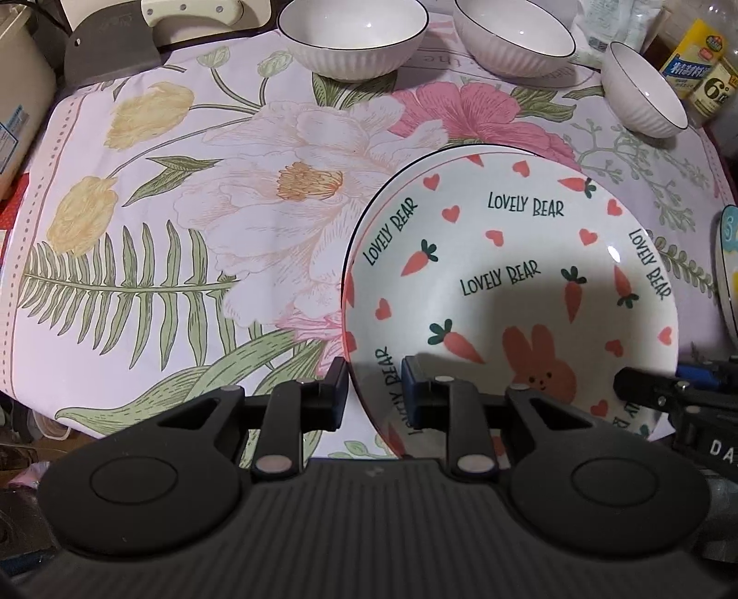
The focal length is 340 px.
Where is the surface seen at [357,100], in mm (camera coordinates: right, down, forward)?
(-11, -148, 249)

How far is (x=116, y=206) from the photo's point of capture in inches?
8.59

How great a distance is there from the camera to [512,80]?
0.269 meters

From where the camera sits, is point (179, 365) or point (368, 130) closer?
point (179, 365)

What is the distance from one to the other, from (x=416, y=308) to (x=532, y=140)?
0.185 m

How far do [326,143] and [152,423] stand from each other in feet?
0.720

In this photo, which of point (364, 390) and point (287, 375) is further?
point (287, 375)

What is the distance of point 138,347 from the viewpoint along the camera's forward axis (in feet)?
0.631

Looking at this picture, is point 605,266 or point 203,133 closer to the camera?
point 605,266

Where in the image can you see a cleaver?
(110, 50)

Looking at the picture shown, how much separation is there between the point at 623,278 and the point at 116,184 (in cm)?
38.5

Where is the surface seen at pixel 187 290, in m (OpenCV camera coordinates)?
(-0.122, 0.004, 0.204)

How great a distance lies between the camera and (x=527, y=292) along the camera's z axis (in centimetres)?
18.9

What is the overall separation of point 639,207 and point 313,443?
1.086 feet

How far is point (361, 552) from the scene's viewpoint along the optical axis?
0.131 ft

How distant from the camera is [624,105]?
0.235 meters

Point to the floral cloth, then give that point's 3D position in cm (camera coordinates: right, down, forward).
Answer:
[230,207], at (-9.8, -5.3, 22.0)

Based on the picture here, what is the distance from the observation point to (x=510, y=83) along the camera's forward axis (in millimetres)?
267

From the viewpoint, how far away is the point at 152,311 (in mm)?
200
